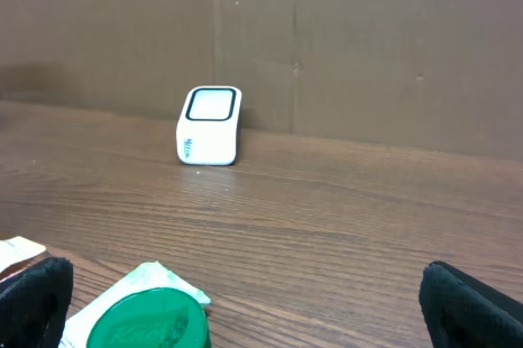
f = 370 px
For a straight-on approach to the green lid, what lateral and vertical repositioning does the gripper need first?
Left: 5.4 centimetres, down: 10.7 centimetres
How far from the camera would you say the green lid is?
20.9 centimetres
